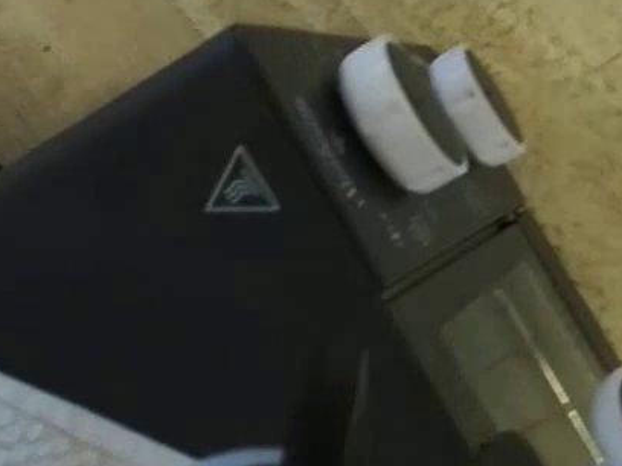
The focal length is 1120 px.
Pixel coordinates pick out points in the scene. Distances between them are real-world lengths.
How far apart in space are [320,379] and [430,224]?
159mm

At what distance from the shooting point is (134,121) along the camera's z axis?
268 millimetres

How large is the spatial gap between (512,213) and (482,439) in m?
0.15

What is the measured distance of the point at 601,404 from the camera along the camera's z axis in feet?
0.77

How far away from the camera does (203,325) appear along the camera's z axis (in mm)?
261

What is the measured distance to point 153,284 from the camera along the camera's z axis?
0.870 feet

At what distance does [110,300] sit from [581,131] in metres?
0.23

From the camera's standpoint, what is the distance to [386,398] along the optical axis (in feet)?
0.81

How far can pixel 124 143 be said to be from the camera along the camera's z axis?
268mm

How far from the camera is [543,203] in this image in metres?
0.44

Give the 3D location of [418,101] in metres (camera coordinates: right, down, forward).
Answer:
(0.028, -0.034, 0.285)

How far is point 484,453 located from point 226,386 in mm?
61

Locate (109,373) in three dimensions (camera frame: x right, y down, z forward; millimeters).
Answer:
(-46, 33, 269)

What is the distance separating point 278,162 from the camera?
256 millimetres

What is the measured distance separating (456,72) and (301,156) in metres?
0.12

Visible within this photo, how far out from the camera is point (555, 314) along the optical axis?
379 millimetres

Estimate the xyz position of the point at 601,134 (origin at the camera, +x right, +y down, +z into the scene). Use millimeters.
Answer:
(115, -39, 434)

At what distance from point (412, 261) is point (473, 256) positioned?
5.9cm
